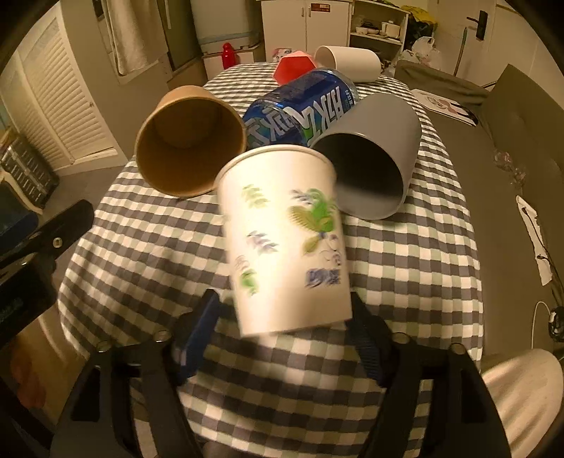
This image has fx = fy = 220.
If the white cup located at column 282, row 229 were turned to face away from the grey cup located at column 371, row 147, which way would it face in the image, left or right?
(A) left
(B) right
-> A
Would the brown paper cup located at column 192, row 132 lead if the white cup located at column 282, row 229 and the brown paper cup located at column 192, row 132 got reeled in toward the camera together?
(A) no
(B) yes
-> A
To start with the rightmost of the two items in the image, which should the arm pick up, the brown paper cup located at column 192, row 132 or the grey cup located at column 371, row 147?
(A) the grey cup
(B) the brown paper cup
-> A
Turn this picture upside down. Is the brown paper cup located at column 192, row 132 then on the right or left of the white cup located at column 282, row 229?
(A) right
(B) left
-> A
In a Cartesian frame with y pointing up over the image, would subtracting the y of the white cup located at column 282, row 229 from the y of the grey cup located at column 371, row 147 give a positive or negative number?
(A) positive
(B) negative
-> A
